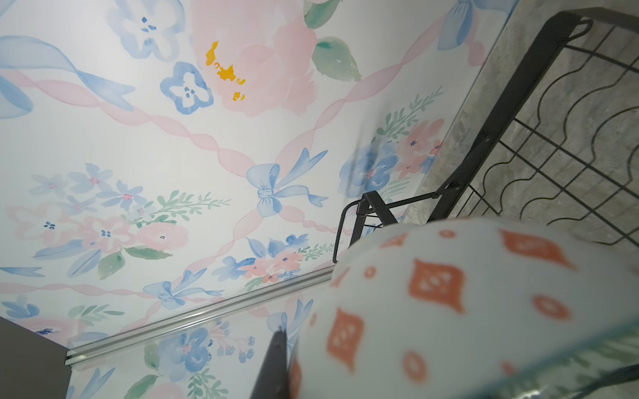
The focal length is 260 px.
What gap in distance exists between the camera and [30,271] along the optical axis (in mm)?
420

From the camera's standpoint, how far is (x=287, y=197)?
0.529 m

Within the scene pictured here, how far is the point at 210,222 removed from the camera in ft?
1.646

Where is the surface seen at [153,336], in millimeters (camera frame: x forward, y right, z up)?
(674, -463, -357)

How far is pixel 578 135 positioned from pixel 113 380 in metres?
1.016

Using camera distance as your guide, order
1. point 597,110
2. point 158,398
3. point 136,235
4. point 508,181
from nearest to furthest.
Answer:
point 597,110
point 508,181
point 136,235
point 158,398

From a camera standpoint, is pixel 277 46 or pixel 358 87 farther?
pixel 358 87

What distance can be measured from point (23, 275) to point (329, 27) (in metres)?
0.650

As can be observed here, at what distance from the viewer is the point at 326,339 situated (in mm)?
67

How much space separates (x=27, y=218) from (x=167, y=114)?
278mm

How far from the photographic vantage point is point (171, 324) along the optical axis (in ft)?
2.275

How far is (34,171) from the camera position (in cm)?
31.0

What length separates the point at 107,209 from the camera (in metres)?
0.394

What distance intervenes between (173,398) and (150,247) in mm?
397

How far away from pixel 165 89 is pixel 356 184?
399 millimetres

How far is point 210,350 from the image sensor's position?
685mm

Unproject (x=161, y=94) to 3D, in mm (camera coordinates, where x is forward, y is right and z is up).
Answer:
(306, -199, 124)

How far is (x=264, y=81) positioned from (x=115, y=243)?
1.289ft

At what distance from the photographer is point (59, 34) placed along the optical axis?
0.763 feet

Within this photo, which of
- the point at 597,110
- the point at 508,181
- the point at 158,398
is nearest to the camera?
the point at 597,110

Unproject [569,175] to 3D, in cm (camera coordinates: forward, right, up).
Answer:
(35.1, 30.8, 2.8)

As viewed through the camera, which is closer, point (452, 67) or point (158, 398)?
point (452, 67)

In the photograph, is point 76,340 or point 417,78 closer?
point 417,78
